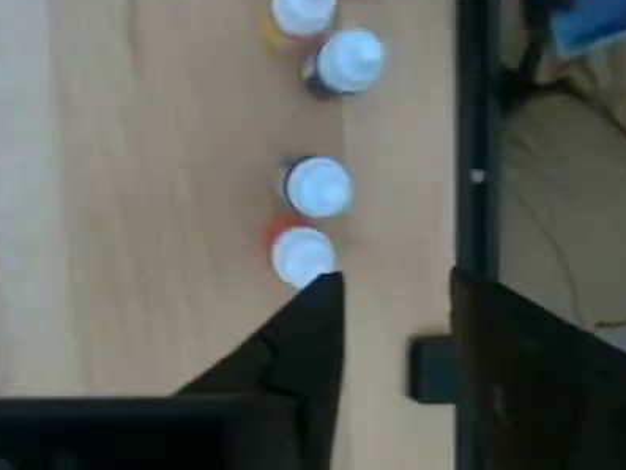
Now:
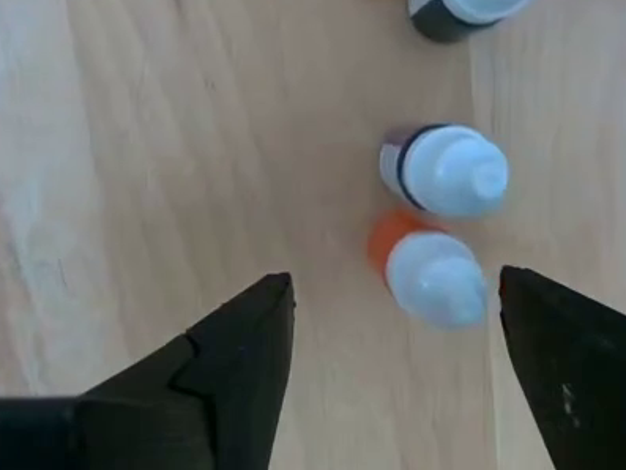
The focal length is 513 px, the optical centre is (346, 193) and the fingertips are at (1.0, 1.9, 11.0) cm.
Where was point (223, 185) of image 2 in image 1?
[158, 188]
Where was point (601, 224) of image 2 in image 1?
[428, 230]
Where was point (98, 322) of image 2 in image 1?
[51, 288]
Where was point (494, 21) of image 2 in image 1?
[352, 92]
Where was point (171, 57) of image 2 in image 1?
[127, 91]
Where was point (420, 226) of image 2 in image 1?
[297, 222]
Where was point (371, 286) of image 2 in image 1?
[260, 262]
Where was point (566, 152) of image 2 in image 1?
[401, 180]
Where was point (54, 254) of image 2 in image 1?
[21, 234]
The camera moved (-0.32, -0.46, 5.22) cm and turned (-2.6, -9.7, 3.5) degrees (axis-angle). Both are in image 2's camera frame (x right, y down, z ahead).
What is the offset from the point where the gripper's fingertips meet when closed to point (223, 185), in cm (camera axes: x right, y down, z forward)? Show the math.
In image 1: (158, 188)
Lens distortion: small
Without the rotation = (158, 188) rotated by (2.6, 9.7, -3.5) degrees = (251, 174)
Shift in x = 251 - 223 = 28 px
Pixels from centre = 251 - 346 = -95 px
Depth = (focal length * move right - pixels from centre * move ahead) / shift = (513 * (-0.32) - (-95) * 5.22) / 28 = (-164.16 - (-495.9)) / 28 = 331.74 / 28 = 11.8 cm
Right of the camera = (x - centre x) * depth / focal length = (223 - 346) * 11.8 / 513 = -2.8 cm
Down from the camera = (y - centre y) * depth / focal length = (185 - 193) * 11.8 / 513 = -0.2 cm
From the fingertips = (right, down, depth) - fingertips = (-2.8, -0.2, 11.8) - (1.0, 1.9, 11.0) = (-3.8, -2.1, 0.8) cm
Is that point where the fingertips would close? no
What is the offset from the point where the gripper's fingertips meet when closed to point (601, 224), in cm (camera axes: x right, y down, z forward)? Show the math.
In image 1: (428, 230)
Lens distortion: small
Without the rotation = (428, 230) rotated by (2.6, 9.7, -3.5) degrees = (522, 200)
Shift in x = 522 - 601 = -79 px
Pixels from centre = 522 - 346 = 176 px
Depth = (focal length * move right - pixels from centre * move ahead) / shift = (513 * (-0.32) - 176 * 5.22) / (-79) = (-164.16 - 918.72) / (-79) = -1082.88 / (-79) = 13.7 cm
Right of the camera = (x - centre x) * depth / focal length = (601 - 346) * 13.7 / 513 = 6.8 cm
Down from the camera = (y - centre y) * depth / focal length = (224 - 193) * 13.7 / 513 = 0.8 cm
From the fingertips = (right, down, depth) - fingertips = (6.8, 0.8, 13.7) - (1.0, 1.9, 11.0) = (5.8, -1.1, 2.7) cm
Is that point where the fingertips would close? no
